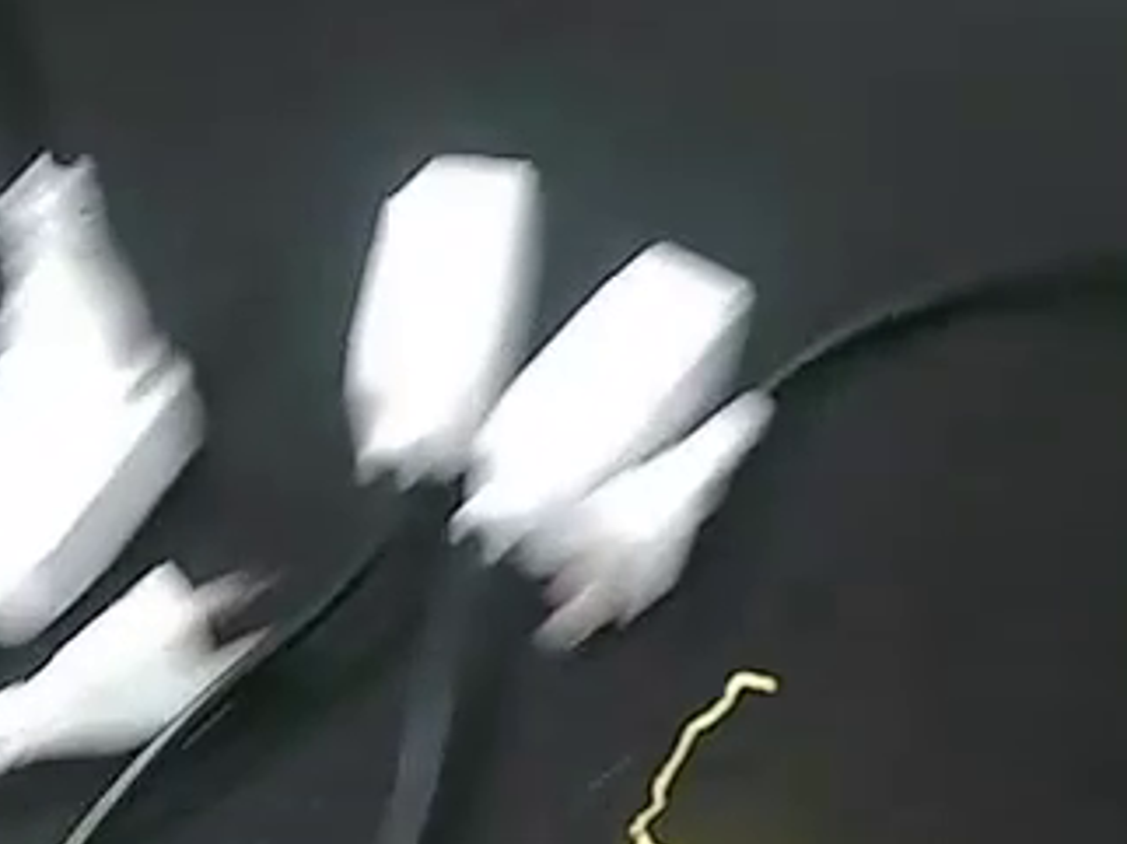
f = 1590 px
Which direction, right or left, gets the black cloth seen at [1125, 604] over to the plug seen at [446, 292]? left
On the screen, which way vertically is the black cloth seen at [1125, 604] from the plug seen at [446, 292]? Up or down? down
For grasp planning: is the width of the plug seen at [446, 292] less than 0.01 metres? Answer yes or no. no
